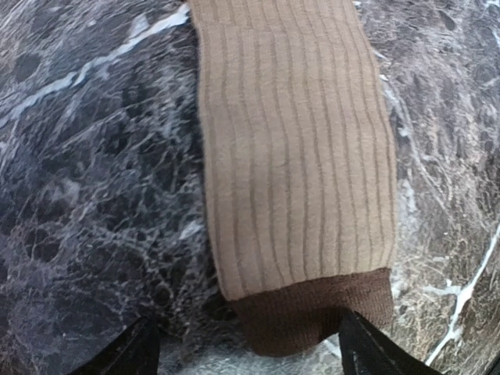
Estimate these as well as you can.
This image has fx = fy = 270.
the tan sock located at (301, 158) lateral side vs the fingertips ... right
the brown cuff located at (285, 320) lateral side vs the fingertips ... right
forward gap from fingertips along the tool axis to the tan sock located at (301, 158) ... 3.4 cm
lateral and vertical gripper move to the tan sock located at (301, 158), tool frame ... 2.0 cm right and 5.4 cm up
